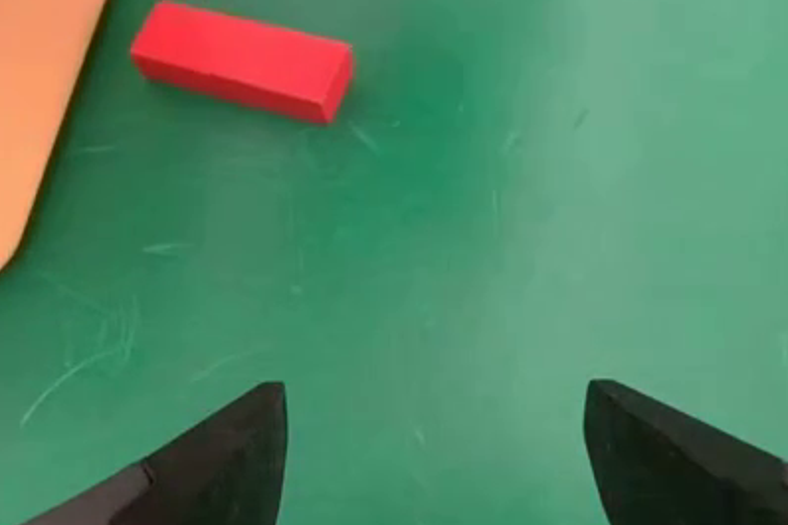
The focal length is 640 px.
How wide is the bar seen at [242, 58] where the fingers would close on it, in centimeters?
Answer:
2.9 centimeters
Whats the length of the bar seen at [242, 58]
[centimeters]
Answer:
7.9 centimeters
